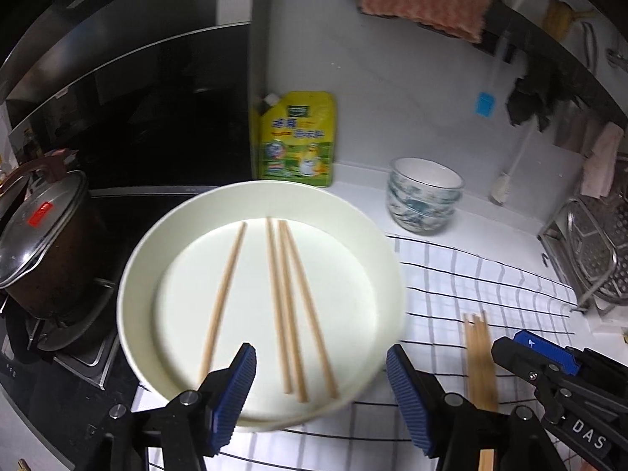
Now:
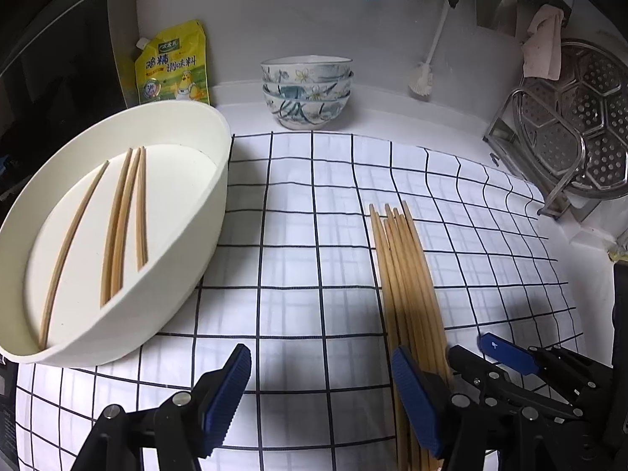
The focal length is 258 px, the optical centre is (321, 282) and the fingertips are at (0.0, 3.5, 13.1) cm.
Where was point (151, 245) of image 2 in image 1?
[326, 334]
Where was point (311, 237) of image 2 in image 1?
[426, 336]
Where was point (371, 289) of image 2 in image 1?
[462, 376]
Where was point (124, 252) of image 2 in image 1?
[298, 333]
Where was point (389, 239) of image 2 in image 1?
[473, 340]
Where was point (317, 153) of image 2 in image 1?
[430, 263]
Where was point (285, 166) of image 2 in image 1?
[409, 272]
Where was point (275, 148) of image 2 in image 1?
[400, 253]
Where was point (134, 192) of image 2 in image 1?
[291, 271]
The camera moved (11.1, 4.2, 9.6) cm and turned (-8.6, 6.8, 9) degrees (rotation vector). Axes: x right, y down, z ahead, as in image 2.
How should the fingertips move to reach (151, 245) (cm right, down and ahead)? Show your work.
Same point in image 1: (326, 334)
Lens distortion: too large to triangulate
Depth: about 17.3 cm
Right of the camera: about -13.6 cm
Down from the camera: about -3.0 cm
Offset = (right, down, depth) - fingertips = (-13.6, -3.0, 17.3) - (0.0, 3.5, 13.1) = (-13.6, -6.5, 4.2) cm
Is that point where the fingertips would close? no
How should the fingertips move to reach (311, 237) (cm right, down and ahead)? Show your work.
Same point in image 1: (426, 336)
Lens distortion: too large to triangulate
Depth: about 22.3 cm
Right of the camera = (x - centre x) * depth / focal length = (311 - 321) * 22.3 / 258 = -0.9 cm
Down from the camera = (y - centre y) * depth / focal length = (237 - 282) * 22.3 / 258 = -3.9 cm
Offset = (right, down, depth) - fingertips = (-0.9, -3.9, 22.3) - (0.0, 3.5, 13.1) = (-0.9, -7.4, 9.2) cm
Is that point where the fingertips would close? no
